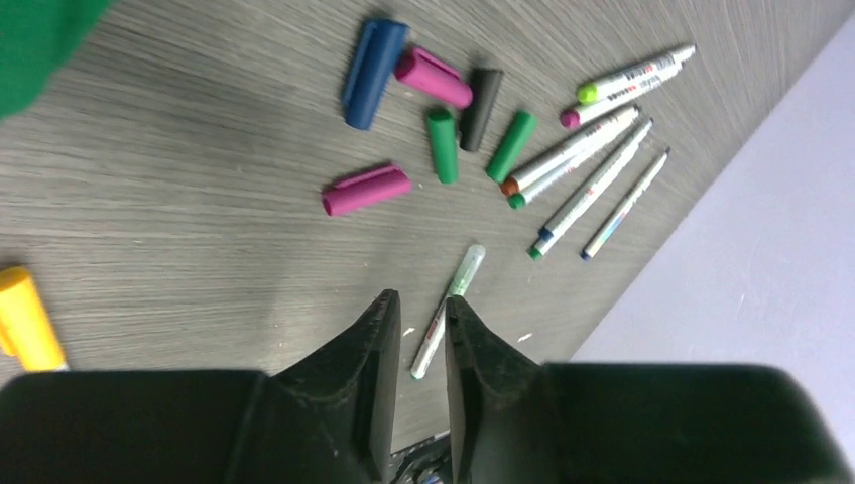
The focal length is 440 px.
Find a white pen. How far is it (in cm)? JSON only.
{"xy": [607, 171], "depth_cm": 35.4}
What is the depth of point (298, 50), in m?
0.148
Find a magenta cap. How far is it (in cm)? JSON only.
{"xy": [422, 71], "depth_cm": 17.2}
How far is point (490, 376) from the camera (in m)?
0.075
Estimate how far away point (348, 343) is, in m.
0.095
